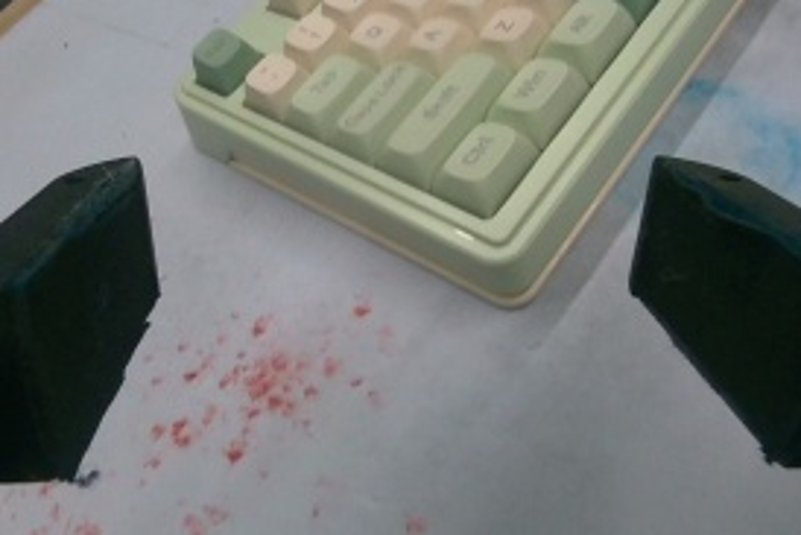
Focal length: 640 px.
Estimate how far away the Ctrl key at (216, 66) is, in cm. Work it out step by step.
Real span ≈ 1.9 cm
Opposite edges: (200, 83), (241, 41)
Span in pixels = √((241 − 200)² + (83 − 41)²) = 59 px
Distance = focal length × real span ÷ span in pixels = 640 × 1.9 ÷ 59 = 20.6 cm
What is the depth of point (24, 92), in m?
0.334
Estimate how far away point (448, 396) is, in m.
0.152
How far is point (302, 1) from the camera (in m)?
0.214
